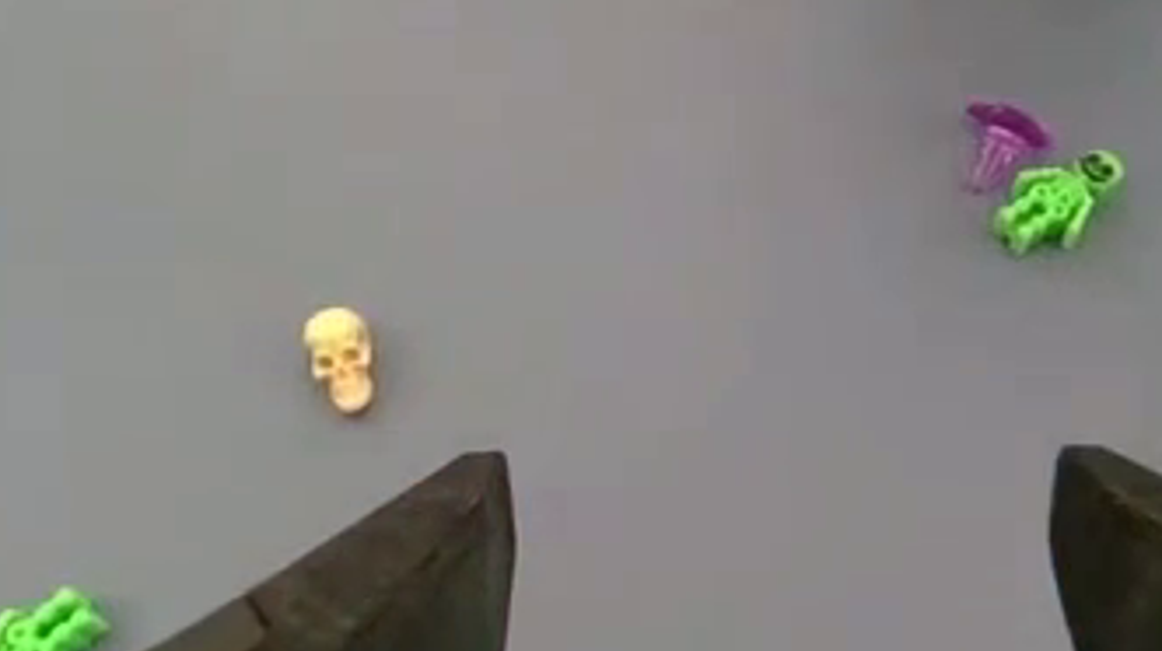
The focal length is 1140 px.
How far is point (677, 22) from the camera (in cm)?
31.6
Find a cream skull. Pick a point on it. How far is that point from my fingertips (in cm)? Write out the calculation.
Where the fingertips would meet: at (785, 523), depth ≈ 10.9 cm
Cream skull: at (341, 348), depth ≈ 25.8 cm
Ahead = object depth - fingertip depth = 25.8 - 10.9 = 14.9 cm
Right of the fingertips ≈ -8.7 cm
Down from the fingertips ≈ -1.4 cm
Straight-line distance = √(ahead² + right² + down²) = √(14.9² + (-8.7)² + (-1.4)²) = 17.3 cm
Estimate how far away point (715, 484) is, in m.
0.255
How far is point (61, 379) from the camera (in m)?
0.269
